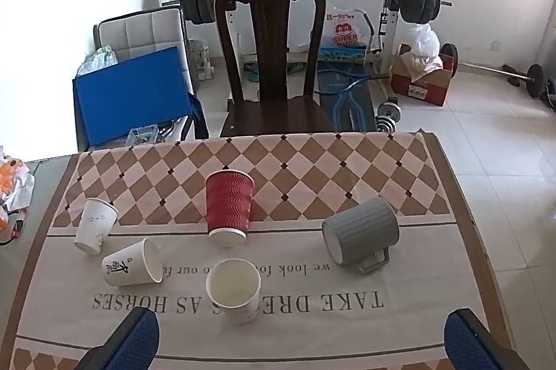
how long the red cup located at [230, 189] in real life
Report lengths in mm. Use a full sentence.
The length of the red cup located at [230, 189] is about 131 mm.
Is the red cup located at [230, 189] small enough across to fit a 140 mm opening? Write 1 for yes and 0 for no.
1
How distant is the white paper cup located at [233, 282] from the printed white cup located at [99, 217]? Report lengths in mm. Use a full sentence.
In the real scene, the printed white cup located at [99, 217] and the white paper cup located at [233, 282] are separated by 299 mm, point to point.
